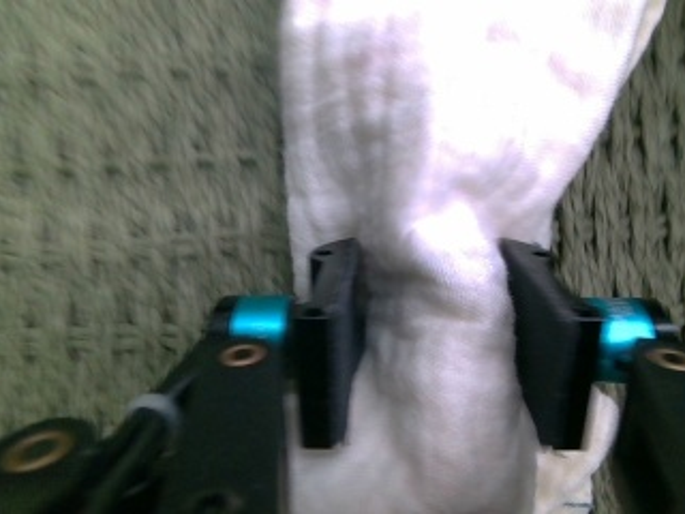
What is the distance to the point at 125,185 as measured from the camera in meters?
0.118

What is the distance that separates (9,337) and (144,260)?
0.036m

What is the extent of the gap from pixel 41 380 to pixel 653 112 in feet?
0.564

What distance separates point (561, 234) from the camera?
11.9cm

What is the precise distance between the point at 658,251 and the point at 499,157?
64mm

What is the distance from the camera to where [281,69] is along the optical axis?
4.23 inches

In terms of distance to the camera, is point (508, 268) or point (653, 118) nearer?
point (508, 268)

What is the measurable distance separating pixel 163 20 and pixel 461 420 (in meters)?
0.117

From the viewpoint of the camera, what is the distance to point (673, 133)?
11.9cm

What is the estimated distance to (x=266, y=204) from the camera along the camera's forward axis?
11.9cm

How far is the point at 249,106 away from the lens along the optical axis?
0.119m

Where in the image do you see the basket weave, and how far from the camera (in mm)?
(90, 193), 118 mm

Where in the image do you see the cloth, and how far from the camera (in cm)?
(444, 161), 9.0 cm

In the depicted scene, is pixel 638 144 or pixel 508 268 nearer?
pixel 508 268

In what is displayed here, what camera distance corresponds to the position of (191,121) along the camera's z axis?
11.9 cm

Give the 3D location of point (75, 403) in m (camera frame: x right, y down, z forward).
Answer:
(-0.065, 0.036, 0.118)

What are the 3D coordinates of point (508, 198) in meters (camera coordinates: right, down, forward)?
(0.035, -0.012, 0.094)

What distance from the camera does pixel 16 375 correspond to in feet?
0.389

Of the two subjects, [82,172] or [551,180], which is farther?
[82,172]
